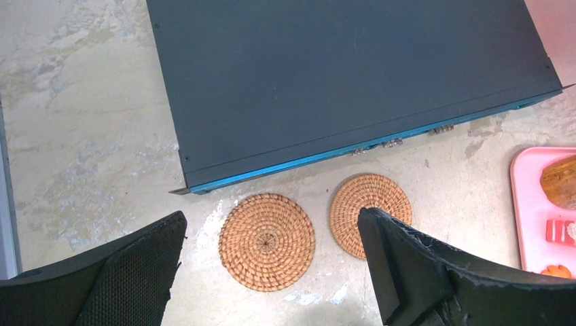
Query: Find the depth of the surface at (530, 22). (in cm)
Result: 35.1 centimeters.
Query: For this image, is the surface at (85, 248) less than 75 centimeters away from the camera?
Result: Yes.
Query: Can you tell if the surface at (120, 28) is more than 10 centimeters away from the camera?
Result: Yes.
Query: What's the distance from my viewpoint to the surface at (354, 123), in cm?
Result: 31.5 centimeters.
